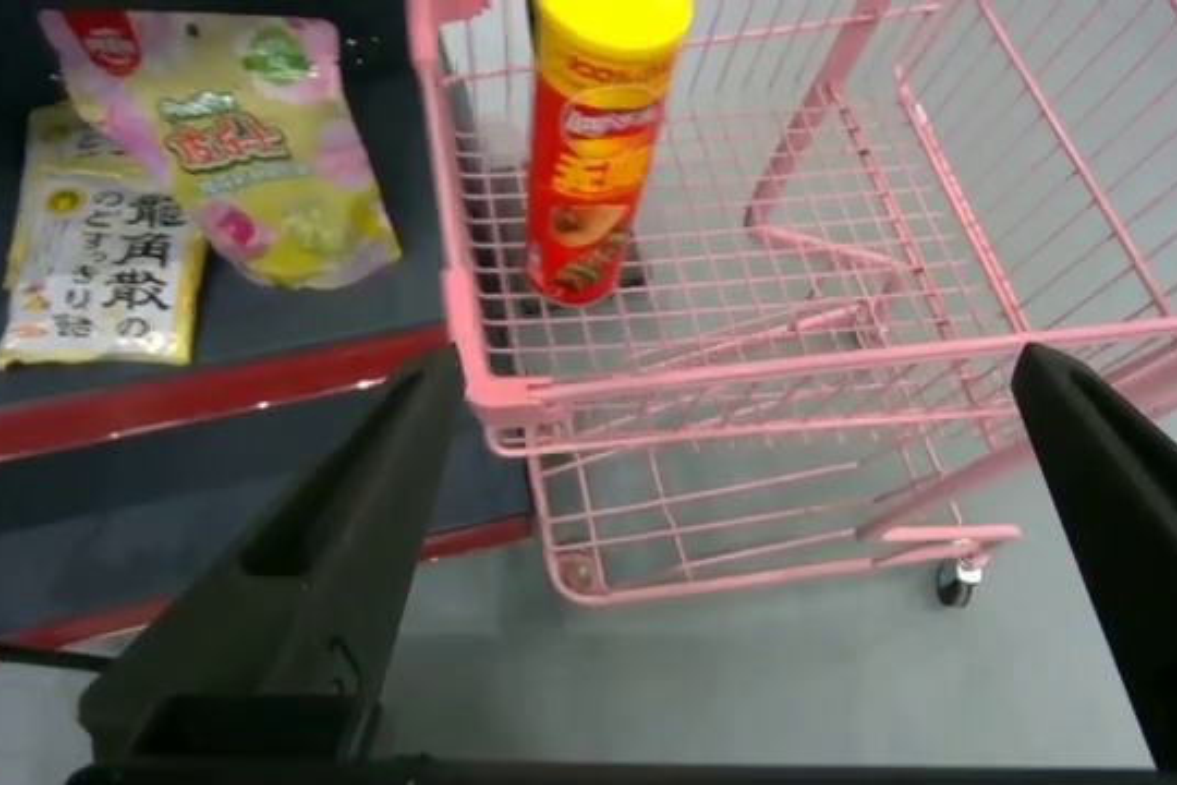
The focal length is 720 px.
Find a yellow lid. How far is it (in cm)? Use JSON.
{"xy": [631, 31], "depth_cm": 30.2}
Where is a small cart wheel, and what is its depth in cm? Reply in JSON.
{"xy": [951, 587], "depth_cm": 99.6}
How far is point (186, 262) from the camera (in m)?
0.566
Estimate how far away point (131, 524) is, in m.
0.894
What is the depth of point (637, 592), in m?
0.900
